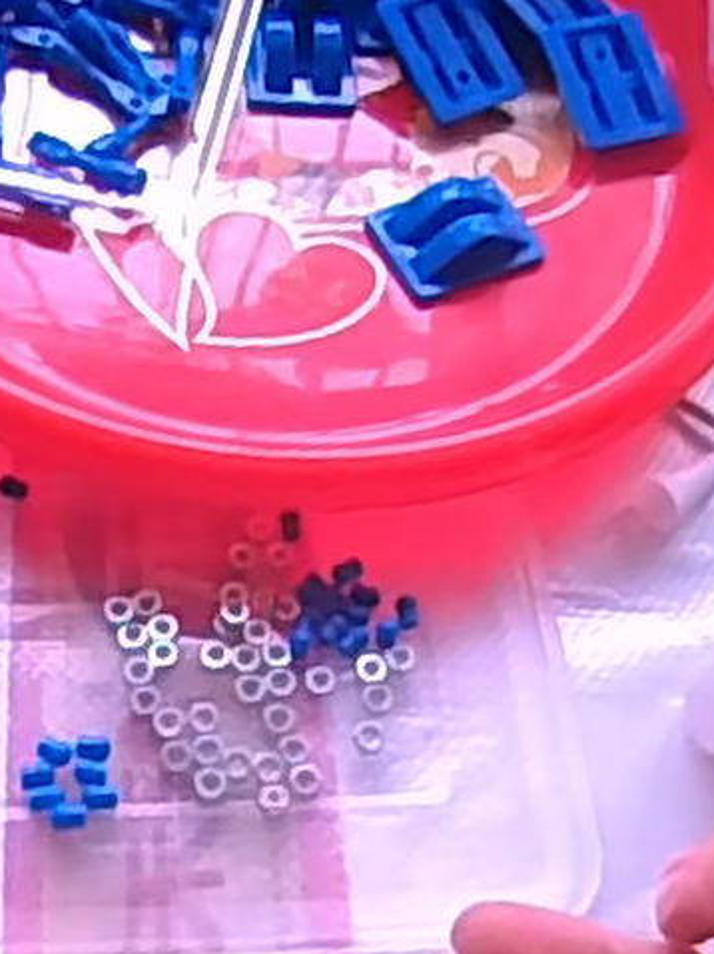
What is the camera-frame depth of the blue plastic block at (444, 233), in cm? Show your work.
Opposite edges: (391, 274), (519, 210)
Actual size across the view ≈ 4.1 cm
Size in the image = sqrt((519 - 391)^2 + (274 - 210)^2) = 143 px
Focal length ≈ 1580 px
Depth = focal length * actual size / size in the image = 1580 * 4.1 / 143 = 45.3 cm
